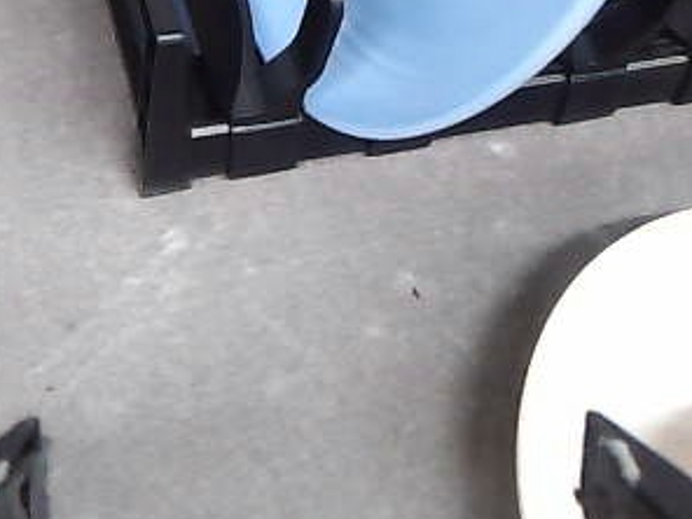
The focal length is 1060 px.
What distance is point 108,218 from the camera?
339 millimetres

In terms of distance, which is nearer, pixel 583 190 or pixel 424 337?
pixel 424 337

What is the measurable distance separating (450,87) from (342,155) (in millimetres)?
78

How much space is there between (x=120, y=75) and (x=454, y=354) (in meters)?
0.149

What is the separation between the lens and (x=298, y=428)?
320 mm

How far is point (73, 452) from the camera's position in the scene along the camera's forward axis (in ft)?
0.995

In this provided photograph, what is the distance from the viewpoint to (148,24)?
11.22 inches

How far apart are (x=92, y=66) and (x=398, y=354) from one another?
14.5cm

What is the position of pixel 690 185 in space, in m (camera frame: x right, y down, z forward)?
(0.127, -0.027, 0.395)

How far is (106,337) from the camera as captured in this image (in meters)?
0.321

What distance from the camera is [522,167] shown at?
38.4cm

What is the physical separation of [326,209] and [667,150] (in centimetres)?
13.6

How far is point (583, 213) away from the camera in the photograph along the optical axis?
380 mm

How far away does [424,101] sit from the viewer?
12.06 inches

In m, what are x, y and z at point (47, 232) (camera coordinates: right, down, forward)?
(-0.094, -0.008, 0.332)

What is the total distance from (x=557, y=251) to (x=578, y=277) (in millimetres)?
11

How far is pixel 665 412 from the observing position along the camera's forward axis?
343 millimetres

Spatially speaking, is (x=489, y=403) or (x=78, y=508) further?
(x=489, y=403)

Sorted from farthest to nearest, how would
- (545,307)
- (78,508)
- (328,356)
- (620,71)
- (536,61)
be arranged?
(620,71) → (545,307) → (328,356) → (78,508) → (536,61)

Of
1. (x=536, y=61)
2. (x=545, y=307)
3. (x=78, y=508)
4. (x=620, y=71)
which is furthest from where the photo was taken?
(x=620, y=71)

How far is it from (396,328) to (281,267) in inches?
1.64

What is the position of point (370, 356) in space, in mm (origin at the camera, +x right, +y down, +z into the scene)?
(8, 30, 336)

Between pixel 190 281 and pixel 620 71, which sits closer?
pixel 190 281
